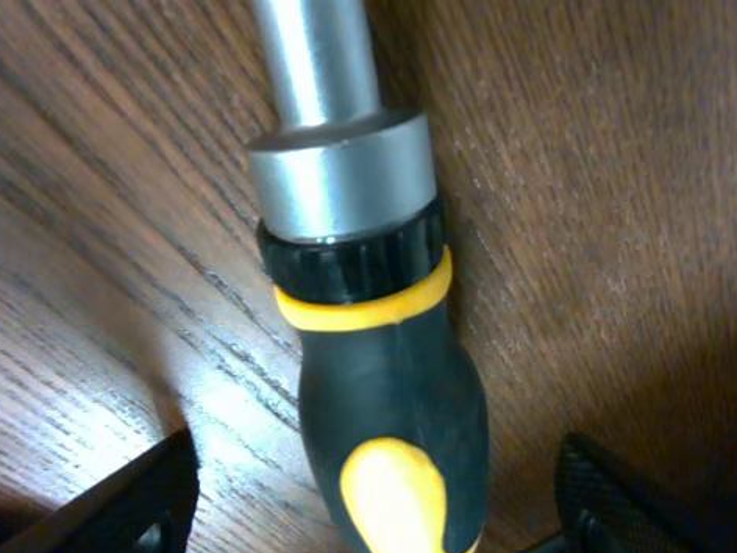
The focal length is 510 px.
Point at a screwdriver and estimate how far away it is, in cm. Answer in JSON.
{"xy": [352, 231], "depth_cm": 5.7}
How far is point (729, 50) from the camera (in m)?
0.083
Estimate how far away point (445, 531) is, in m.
0.077
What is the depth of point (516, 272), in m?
0.095
